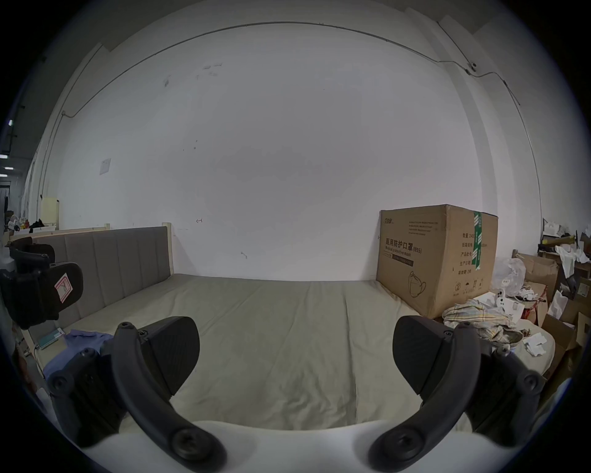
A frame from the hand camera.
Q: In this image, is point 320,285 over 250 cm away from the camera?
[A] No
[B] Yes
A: A
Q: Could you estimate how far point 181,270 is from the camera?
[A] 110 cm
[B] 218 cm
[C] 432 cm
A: A
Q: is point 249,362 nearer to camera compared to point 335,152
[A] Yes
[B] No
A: A
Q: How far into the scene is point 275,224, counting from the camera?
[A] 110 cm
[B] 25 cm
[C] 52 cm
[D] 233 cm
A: A
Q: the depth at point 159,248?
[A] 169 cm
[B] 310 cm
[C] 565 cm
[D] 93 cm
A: D
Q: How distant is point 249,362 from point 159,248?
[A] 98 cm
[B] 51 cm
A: A
